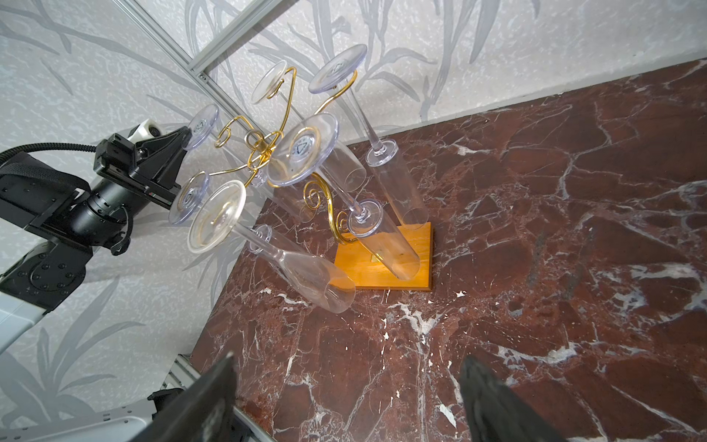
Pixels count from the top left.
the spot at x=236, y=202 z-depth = 0.218m
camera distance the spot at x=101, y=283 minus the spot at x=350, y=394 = 0.185m
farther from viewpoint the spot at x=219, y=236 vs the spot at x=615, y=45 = The spot at x=615, y=45
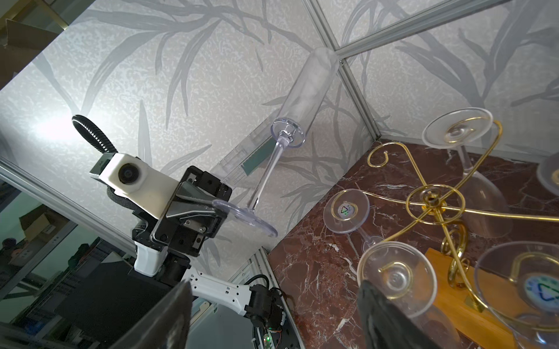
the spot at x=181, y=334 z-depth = 0.083m
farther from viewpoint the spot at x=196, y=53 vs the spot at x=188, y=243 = The spot at x=196, y=53
